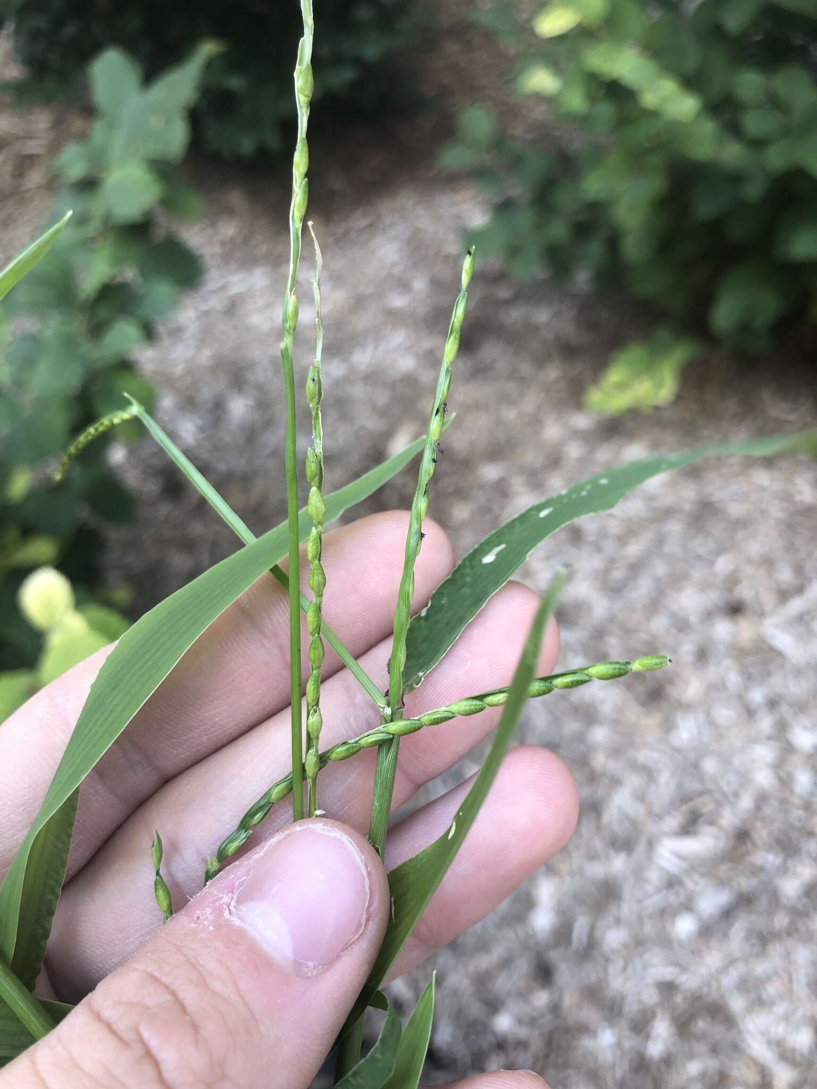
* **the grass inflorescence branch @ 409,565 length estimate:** 9 cm
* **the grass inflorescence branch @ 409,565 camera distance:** 16 cm
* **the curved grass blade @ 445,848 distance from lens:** 14 cm
